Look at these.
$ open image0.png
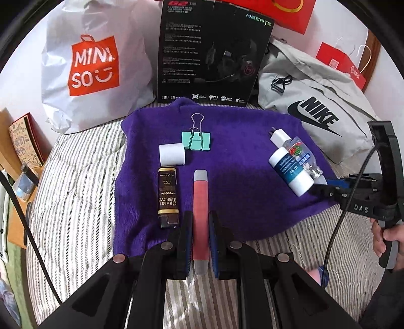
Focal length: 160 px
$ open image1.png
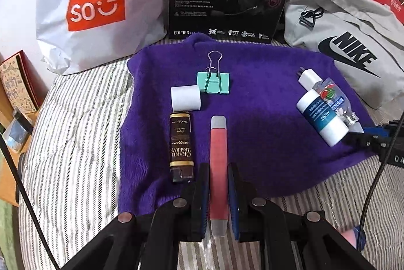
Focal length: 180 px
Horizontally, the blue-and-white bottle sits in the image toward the right.
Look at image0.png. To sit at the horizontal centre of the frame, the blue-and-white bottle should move left.
